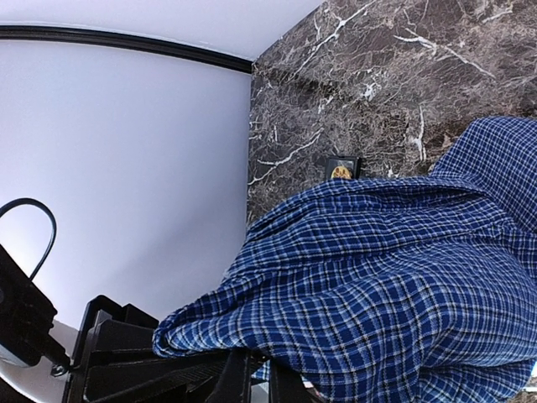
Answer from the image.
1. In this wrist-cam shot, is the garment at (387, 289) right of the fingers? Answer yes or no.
Yes
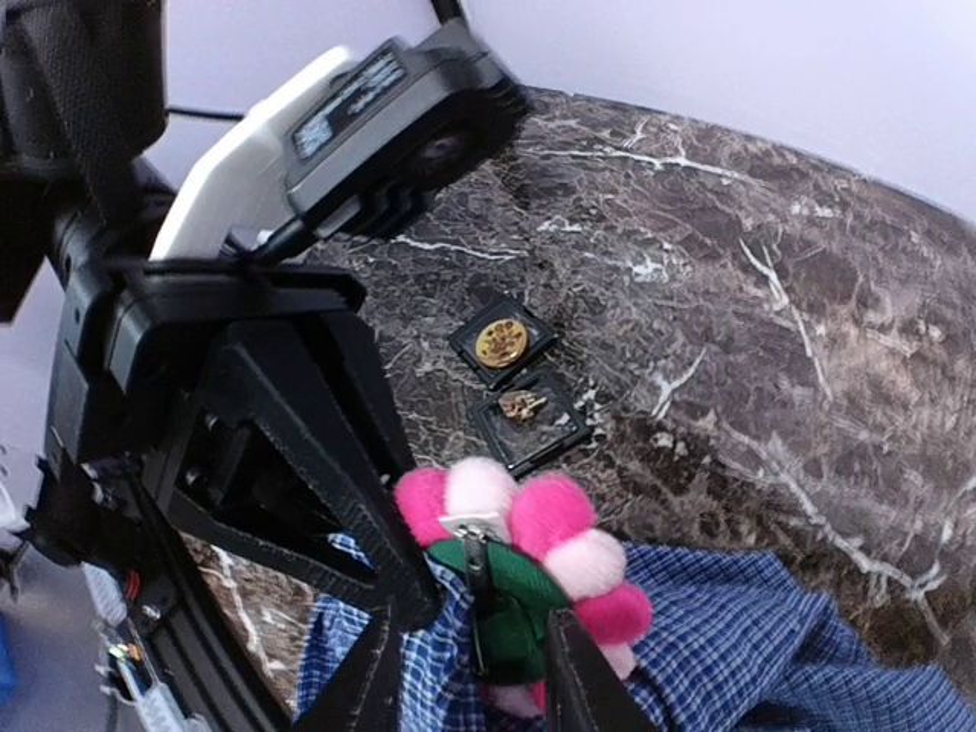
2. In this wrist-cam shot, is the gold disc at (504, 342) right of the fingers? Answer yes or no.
Yes
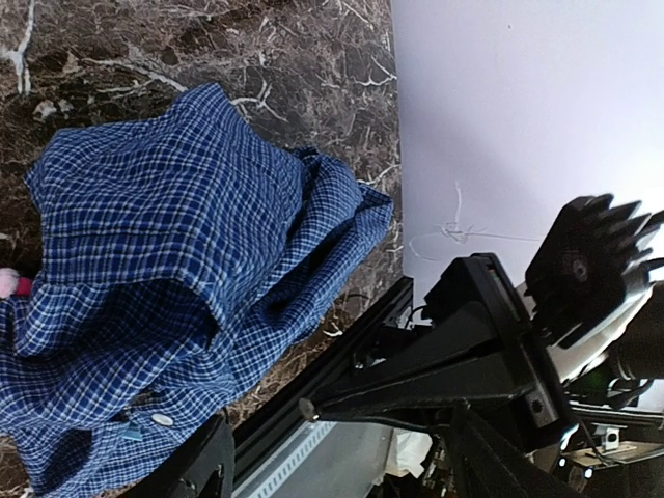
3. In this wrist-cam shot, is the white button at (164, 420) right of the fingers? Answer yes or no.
No
